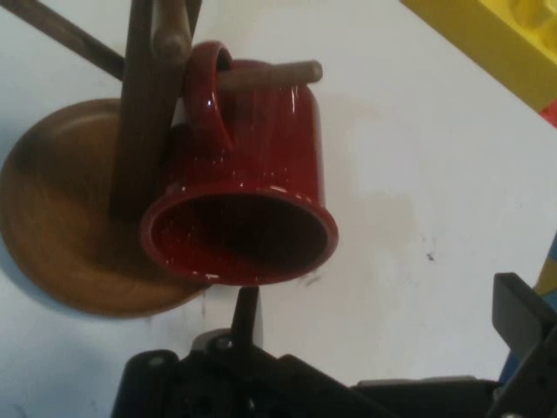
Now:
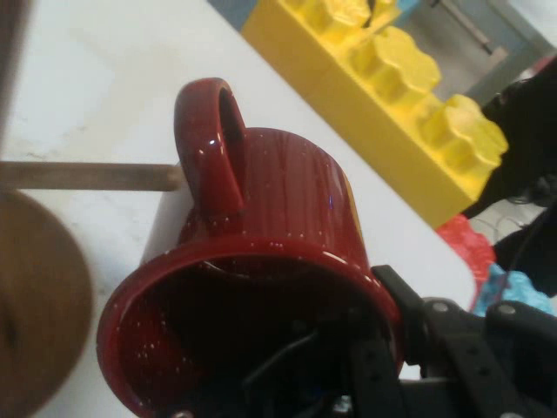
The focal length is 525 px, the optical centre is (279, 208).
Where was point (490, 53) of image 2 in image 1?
out of view
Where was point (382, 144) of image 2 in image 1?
[473, 32]
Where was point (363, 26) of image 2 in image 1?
out of view
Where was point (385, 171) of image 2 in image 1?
[478, 61]
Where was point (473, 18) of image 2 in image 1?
out of view
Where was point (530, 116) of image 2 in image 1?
out of view
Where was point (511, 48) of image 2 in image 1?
out of view
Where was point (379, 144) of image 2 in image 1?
[469, 33]
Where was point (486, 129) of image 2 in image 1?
out of view
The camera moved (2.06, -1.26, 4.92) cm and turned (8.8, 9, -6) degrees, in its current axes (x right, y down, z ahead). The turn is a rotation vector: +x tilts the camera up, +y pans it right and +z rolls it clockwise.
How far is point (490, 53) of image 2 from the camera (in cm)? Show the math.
Match in image 1: out of view, so can't triangulate
Depth by eye ~ 247.3 cm
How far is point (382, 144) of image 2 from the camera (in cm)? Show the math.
Match in image 1: (473, 32)
Lens distortion: small
Without the rotation = (473, 32) rotated by (-8.8, -9, 6) degrees = (390, 139)
Parallax in x = 390 - 382 = 8 px, too small to triangulate
Depth by eye ~ 81.2 cm
